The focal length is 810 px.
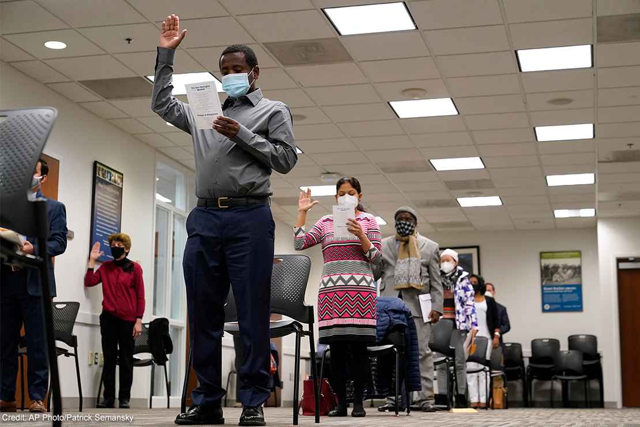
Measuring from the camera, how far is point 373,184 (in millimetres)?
12070

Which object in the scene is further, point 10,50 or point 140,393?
point 140,393

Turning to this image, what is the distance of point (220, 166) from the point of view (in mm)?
2996

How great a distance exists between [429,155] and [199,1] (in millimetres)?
5017

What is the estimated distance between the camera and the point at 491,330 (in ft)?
30.9

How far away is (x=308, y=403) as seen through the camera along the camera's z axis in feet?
18.3

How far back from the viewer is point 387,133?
9547 millimetres

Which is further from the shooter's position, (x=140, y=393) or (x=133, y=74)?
(x=140, y=393)

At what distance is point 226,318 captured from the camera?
3754 mm

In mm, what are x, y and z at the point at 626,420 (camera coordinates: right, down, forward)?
(2078, 1401, 5473)

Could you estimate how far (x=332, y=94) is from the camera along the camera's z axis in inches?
323

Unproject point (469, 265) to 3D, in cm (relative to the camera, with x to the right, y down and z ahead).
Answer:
(295, 102, 1592)

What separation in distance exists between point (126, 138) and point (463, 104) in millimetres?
3947

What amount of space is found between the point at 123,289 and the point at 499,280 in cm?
956

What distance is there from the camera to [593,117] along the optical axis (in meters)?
8.80

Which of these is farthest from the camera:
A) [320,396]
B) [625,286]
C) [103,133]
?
[625,286]

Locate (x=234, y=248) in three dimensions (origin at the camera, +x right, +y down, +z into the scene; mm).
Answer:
(-310, 129, 2941)

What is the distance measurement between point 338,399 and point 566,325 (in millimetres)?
11359

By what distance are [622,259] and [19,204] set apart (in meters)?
13.5

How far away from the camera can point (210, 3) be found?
6.14 m

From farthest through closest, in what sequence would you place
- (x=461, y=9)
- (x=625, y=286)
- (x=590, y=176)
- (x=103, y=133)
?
(x=625, y=286) > (x=590, y=176) > (x=103, y=133) > (x=461, y=9)

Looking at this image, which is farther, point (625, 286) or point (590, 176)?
point (625, 286)

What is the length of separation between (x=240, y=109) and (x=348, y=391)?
11.0 feet
